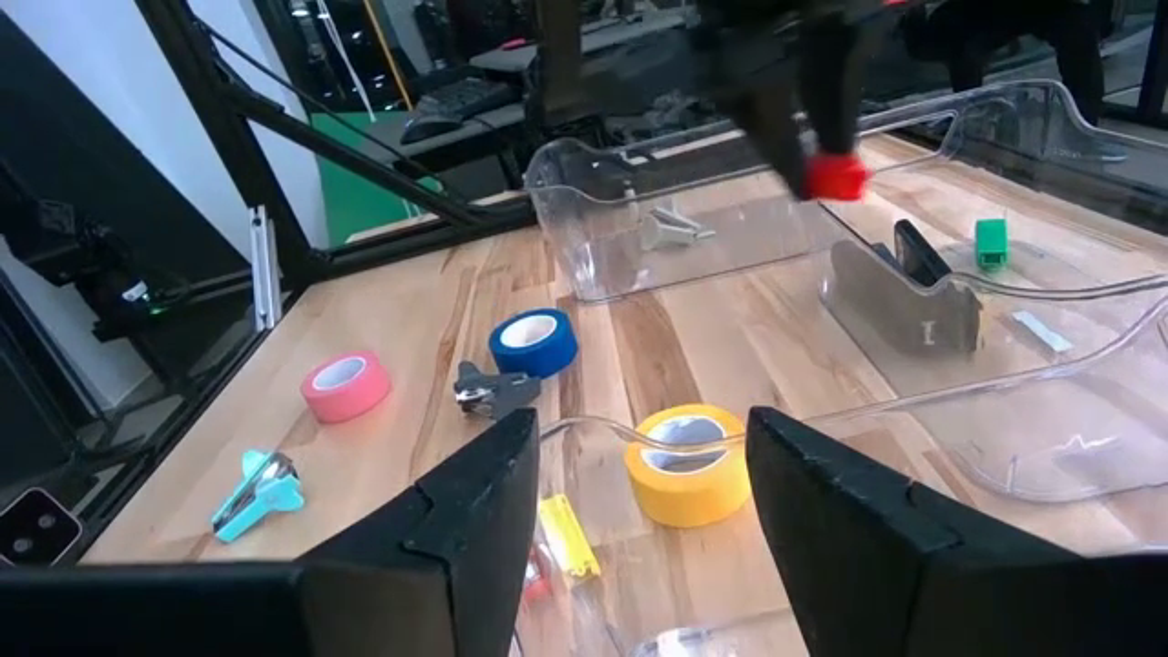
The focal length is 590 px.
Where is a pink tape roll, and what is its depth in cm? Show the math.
Pixel: (347, 384)
Opposite edges: (308, 406), (383, 368)
Size in pixels = sqrt((383 - 308)^2 + (406 - 368)^2) = 84 px
True size ≈ 5.9 cm
Depth = focal length * true size / size in pixels = 590 * 5.9 / 84 = 41.4 cm
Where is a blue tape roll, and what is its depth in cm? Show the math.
Pixel: (533, 338)
Opposite edges: (495, 362), (572, 328)
Size in pixels = sqrt((572 - 495)^2 + (362 - 328)^2) = 84 px
True size ≈ 5.9 cm
Depth = focal length * true size / size in pixels = 590 * 5.9 / 84 = 41.4 cm
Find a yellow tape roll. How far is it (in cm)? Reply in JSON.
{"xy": [690, 486], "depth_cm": 26.7}
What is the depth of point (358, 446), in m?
0.403
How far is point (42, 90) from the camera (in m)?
2.245
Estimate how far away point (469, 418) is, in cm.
39.8
